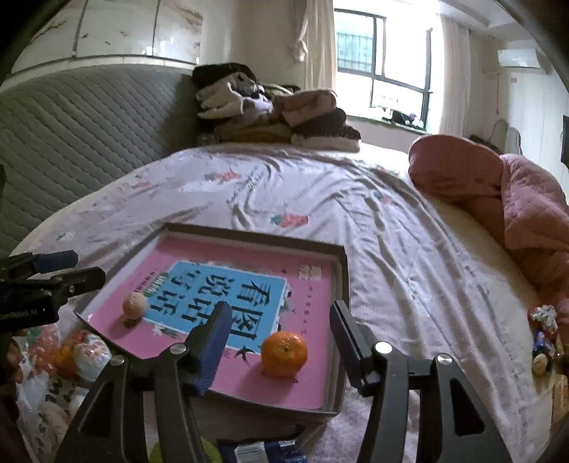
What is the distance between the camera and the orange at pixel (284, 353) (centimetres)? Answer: 16.0 centimeters.
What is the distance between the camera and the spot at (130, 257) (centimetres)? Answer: 27.0 centimeters.
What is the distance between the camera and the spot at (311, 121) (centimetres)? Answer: 100.5 centimeters.
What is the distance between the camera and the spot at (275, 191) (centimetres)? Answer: 51.5 centimeters.
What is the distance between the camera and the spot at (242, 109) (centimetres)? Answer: 103.5 centimeters.
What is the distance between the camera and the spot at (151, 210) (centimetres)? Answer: 43.0 centimeters.
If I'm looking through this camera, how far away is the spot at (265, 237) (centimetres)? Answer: 32.1 centimeters.
